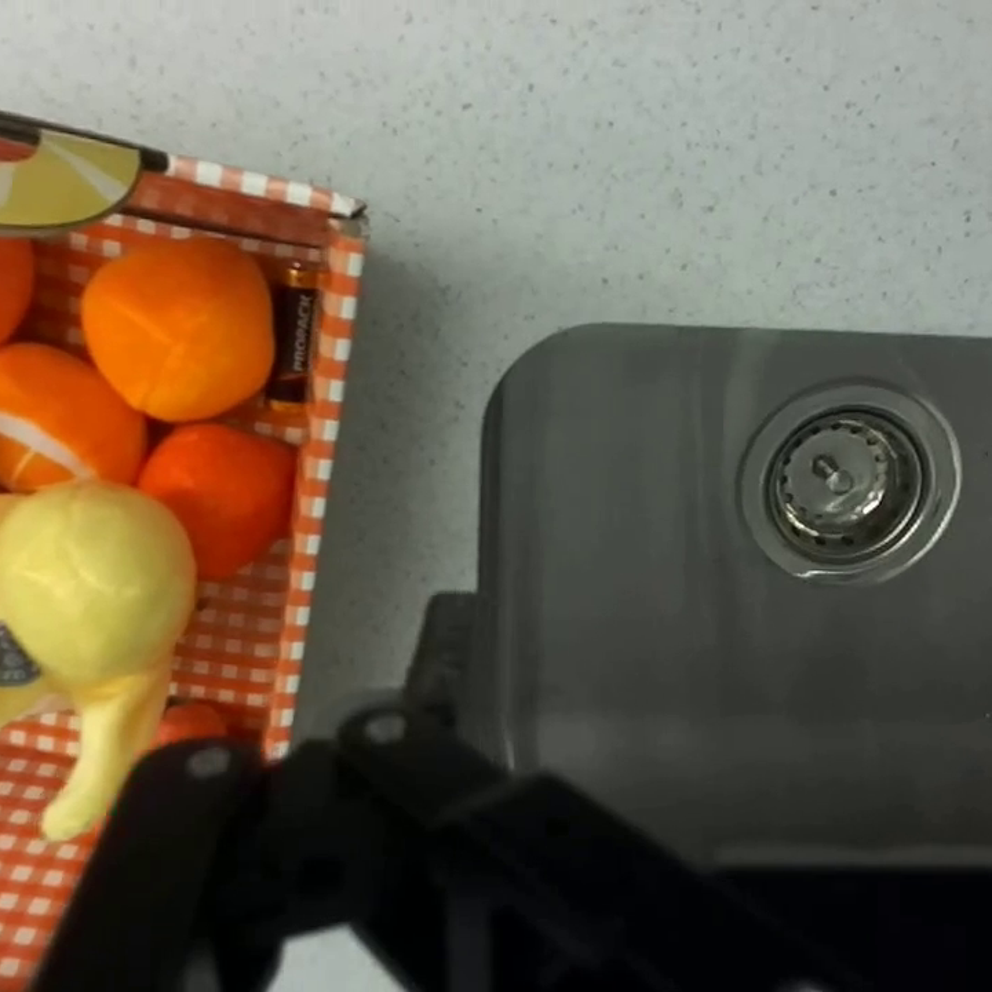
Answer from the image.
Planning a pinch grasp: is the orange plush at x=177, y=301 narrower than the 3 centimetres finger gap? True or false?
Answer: False.
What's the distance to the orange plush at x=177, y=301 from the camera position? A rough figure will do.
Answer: Approx. 29 centimetres.
